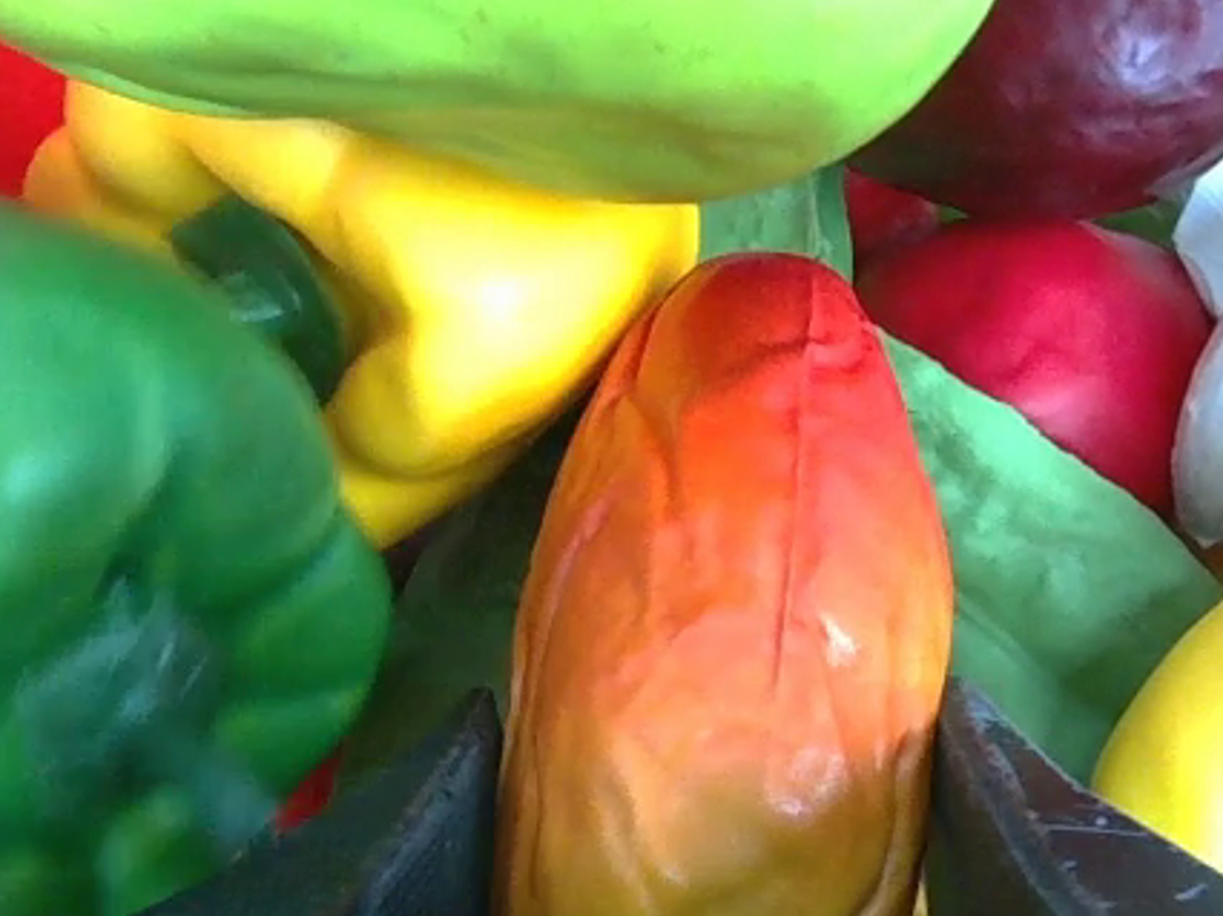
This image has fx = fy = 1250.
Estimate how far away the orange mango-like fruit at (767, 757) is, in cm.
12.5
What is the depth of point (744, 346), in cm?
14.1
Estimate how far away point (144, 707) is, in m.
0.113
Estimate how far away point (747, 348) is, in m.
0.141
